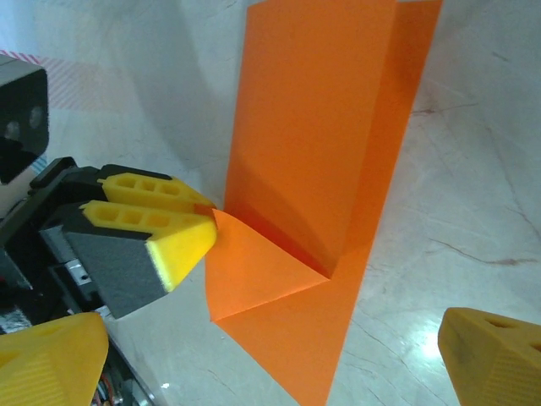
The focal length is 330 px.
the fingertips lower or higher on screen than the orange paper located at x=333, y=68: lower
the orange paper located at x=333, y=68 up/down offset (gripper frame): 6.3 centimetres up
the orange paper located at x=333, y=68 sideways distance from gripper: 2.4 centimetres to the right
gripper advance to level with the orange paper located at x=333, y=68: 7.0 centimetres
